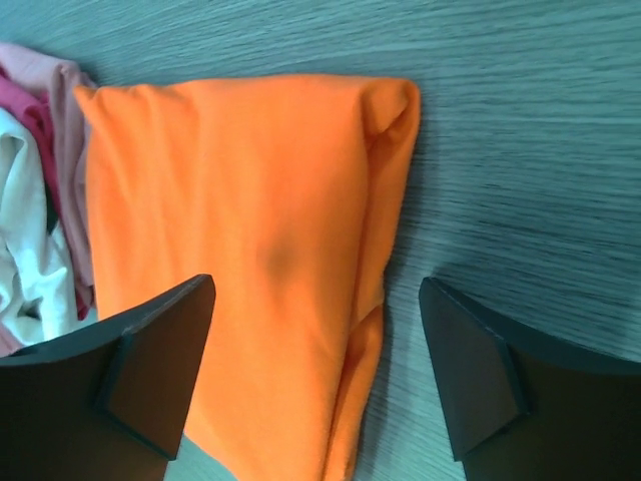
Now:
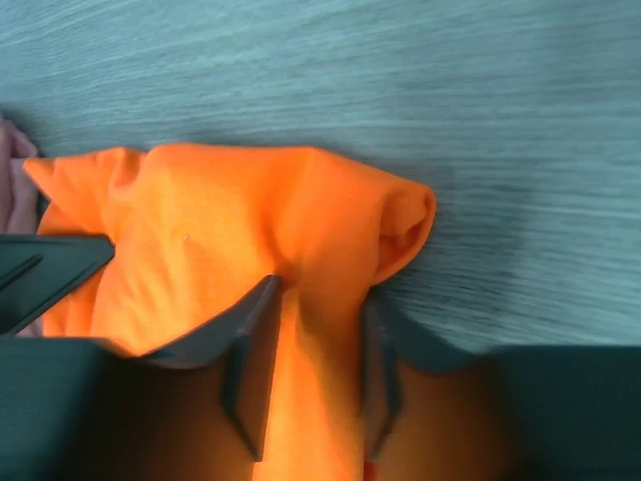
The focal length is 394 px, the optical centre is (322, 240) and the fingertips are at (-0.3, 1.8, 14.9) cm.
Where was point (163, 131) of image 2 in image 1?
[206, 72]
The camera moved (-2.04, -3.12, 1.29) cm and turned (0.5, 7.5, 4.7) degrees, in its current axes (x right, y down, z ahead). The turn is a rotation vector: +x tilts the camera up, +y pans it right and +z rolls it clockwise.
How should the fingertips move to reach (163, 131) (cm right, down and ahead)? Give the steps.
Match in image 1: (206, 72)
Lens distortion: small
With the camera's turn undone = (206, 72) rotated by (-0.5, -7.5, -4.7) degrees = (134, 80)
Parallax in y = 80 - 131 = -51 px
Pixels from centre = 80 - 240 = -160 px
Depth = (focal length * move down - pixels from centre * move ahead) / parallax = (394 * (-3.12) - (-160) * 1.29) / (-51) = (-1229.28 - (-206.4)) / (-51) = -1022.88 / (-51) = 20.1 cm
Right of the camera = (x - centre x) * depth / focal length = (163 - 322) * 20.1 / 394 = -8.1 cm
Down from the camera = (y - centre y) * depth / focal length = (131 - 240) * 20.1 / 394 = -5.6 cm
Offset = (right, down, depth) - fingertips = (-8.1, -5.6, 20.1) - (-0.3, 1.8, 14.9) = (-7.8, -7.4, 5.2) cm
Is that point where the fingertips would close? no
